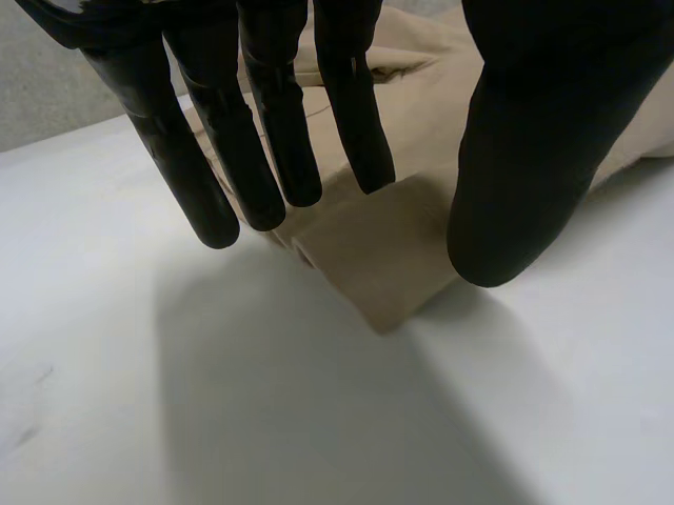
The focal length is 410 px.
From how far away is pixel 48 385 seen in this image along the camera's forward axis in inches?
5.34

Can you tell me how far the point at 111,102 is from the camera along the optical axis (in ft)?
1.946

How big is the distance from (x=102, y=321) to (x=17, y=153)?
1.686 feet

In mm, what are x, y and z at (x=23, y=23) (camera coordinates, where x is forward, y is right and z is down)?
(524, -400, -297)

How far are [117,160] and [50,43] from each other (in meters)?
0.325

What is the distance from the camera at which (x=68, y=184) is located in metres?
0.331

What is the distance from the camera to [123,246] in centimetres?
20.7

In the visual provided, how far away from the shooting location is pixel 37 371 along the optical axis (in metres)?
0.142

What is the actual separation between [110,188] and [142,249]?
126mm

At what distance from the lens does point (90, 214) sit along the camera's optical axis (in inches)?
10.20

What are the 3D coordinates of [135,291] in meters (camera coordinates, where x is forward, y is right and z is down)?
(0.170, -0.084, 0.015)

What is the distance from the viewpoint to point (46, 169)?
0.393 m

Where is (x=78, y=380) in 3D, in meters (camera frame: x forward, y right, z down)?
(0.135, -0.085, 0.041)

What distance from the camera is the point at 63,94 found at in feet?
1.873

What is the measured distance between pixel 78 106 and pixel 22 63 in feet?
0.246

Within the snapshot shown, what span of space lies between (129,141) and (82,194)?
137mm

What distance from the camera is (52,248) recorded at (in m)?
0.225

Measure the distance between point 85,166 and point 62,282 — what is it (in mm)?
227
